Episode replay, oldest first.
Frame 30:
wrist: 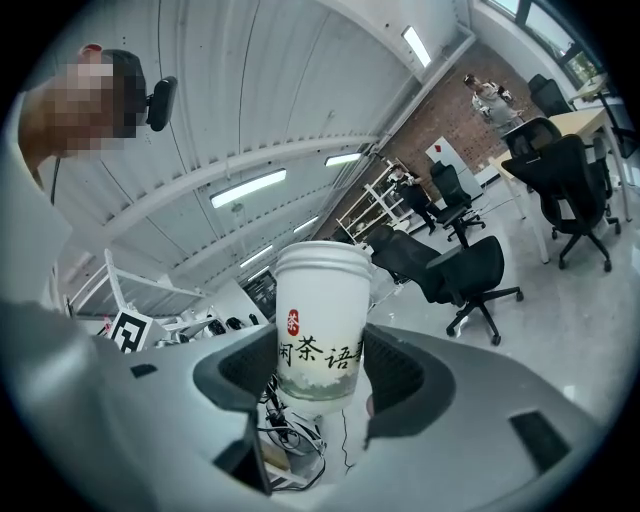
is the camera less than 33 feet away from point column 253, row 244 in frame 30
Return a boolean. true
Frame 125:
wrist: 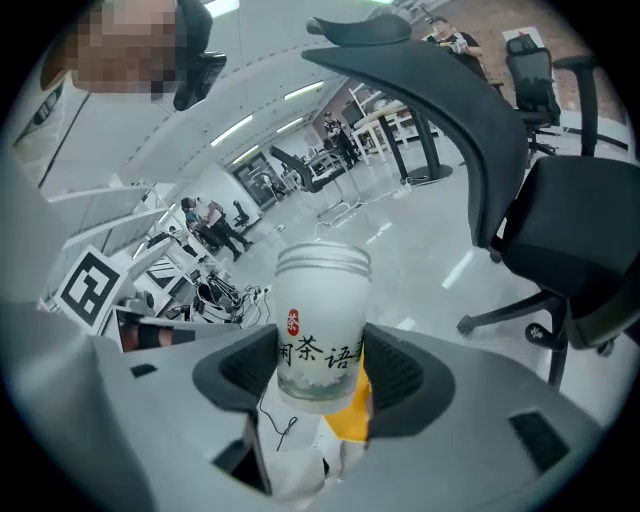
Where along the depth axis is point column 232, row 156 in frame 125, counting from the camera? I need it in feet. The distance from the camera to point column 232, row 156 in frame 125 is 14.7 feet.
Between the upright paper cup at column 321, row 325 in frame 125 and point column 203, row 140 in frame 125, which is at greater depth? As for the upright paper cup at column 321, row 325 in frame 125 and point column 203, row 140 in frame 125, the farther away is point column 203, row 140 in frame 125.
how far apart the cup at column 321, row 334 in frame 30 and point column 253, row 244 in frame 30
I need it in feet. The 3D distance between the cup at column 321, row 334 in frame 30 and point column 253, row 244 in frame 30 comes to 16.5 feet.
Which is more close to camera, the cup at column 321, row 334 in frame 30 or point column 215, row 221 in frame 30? Between the cup at column 321, row 334 in frame 30 and point column 215, row 221 in frame 30, the one more in the foreground is the cup at column 321, row 334 in frame 30.
